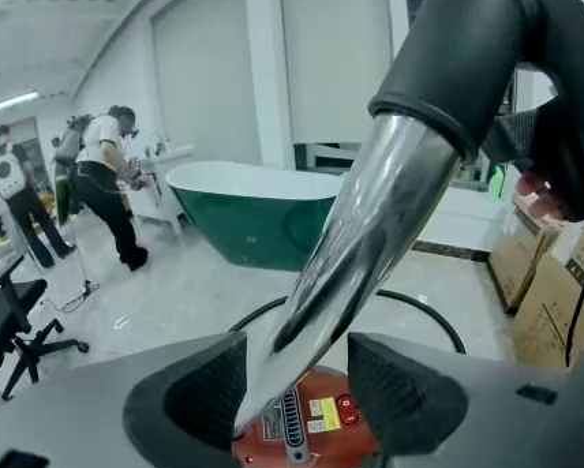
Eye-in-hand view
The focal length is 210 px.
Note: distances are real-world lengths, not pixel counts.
The spot at (358, 111) and the spot at (194, 269) sit about 1.65 m from each other.
Relative to the camera, the spot at (358, 111) sits at a depth of 1.32 m.
Looking through the camera, the spot at (434, 280) is about 1.10 m away.
The camera sees the spot at (449, 287) at a depth of 1.03 m.
The spot at (194, 269) appears at a camera distance of 1.41 m.
Of the spot at (217, 105) and the spot at (362, 62), the camera is closer to the spot at (362, 62).
The distance of the spot at (362, 62) from the spot at (449, 287) is about 1.59 m.
